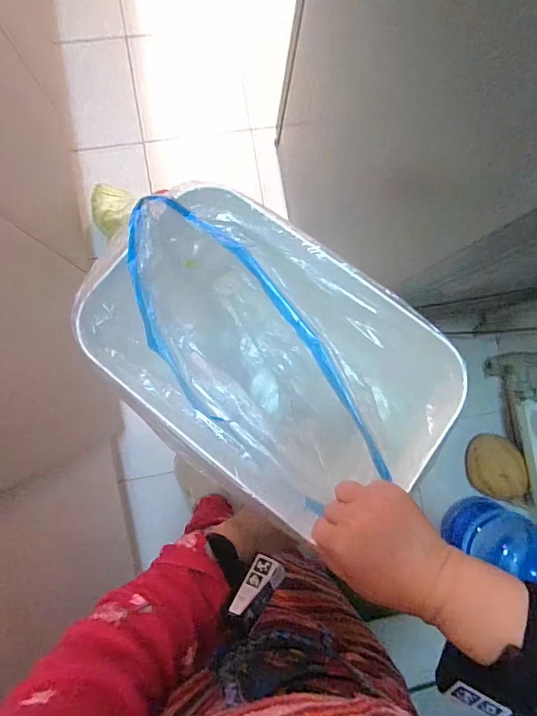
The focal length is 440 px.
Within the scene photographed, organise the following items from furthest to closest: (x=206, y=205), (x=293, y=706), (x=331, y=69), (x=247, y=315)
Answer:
(x=331, y=69)
(x=247, y=315)
(x=206, y=205)
(x=293, y=706)

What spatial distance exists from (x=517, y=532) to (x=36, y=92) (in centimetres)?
148.3

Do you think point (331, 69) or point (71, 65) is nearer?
point (331, 69)

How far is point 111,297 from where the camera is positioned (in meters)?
0.409

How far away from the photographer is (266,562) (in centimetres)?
42.7

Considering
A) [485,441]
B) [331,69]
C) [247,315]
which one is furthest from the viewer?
[485,441]

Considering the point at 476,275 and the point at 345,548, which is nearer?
the point at 345,548

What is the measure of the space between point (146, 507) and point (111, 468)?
20.4 cm

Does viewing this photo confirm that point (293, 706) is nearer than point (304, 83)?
Yes

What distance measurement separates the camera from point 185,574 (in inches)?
15.21

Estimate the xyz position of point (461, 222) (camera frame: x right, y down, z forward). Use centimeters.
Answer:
(48.5, -34.1, 109.3)

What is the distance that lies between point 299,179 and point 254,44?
517 millimetres

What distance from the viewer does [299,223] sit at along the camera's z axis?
4.171 feet

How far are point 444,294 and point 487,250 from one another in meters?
0.165

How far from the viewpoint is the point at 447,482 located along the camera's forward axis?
129.3 cm

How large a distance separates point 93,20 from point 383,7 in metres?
0.795

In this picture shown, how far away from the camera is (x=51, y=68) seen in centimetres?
118.0

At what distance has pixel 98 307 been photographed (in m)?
0.400

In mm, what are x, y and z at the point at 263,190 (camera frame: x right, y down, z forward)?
(-14, -487, 1265)

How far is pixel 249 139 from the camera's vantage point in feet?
4.071

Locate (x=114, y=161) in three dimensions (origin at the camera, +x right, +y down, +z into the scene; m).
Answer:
(-0.422, -0.538, 1.195)

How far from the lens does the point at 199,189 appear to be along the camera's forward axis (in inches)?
16.24

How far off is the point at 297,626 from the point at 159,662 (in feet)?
0.849
